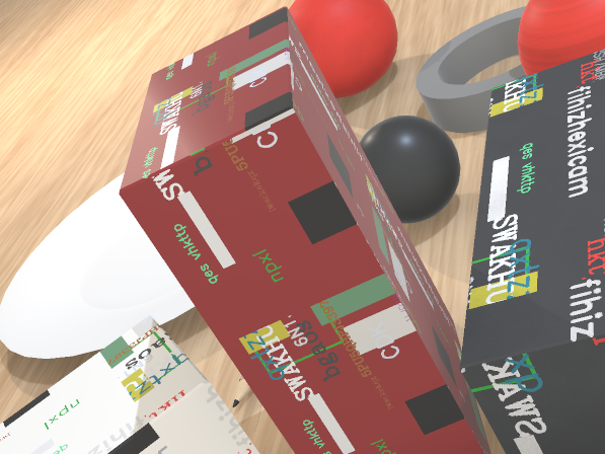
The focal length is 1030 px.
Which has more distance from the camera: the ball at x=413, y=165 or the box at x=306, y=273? the ball
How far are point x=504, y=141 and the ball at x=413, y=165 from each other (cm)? 6.5 centimeters
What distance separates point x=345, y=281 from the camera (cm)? 33.1 centimeters
